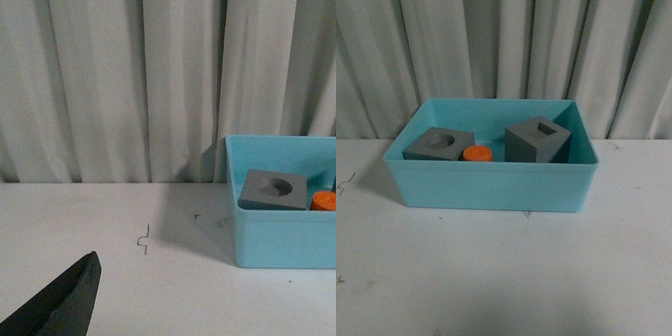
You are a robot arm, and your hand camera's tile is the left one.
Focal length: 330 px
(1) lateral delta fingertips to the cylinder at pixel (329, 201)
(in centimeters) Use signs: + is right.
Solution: 18.3
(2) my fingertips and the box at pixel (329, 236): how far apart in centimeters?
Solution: 35.6
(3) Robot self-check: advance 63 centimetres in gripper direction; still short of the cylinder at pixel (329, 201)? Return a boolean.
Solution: false
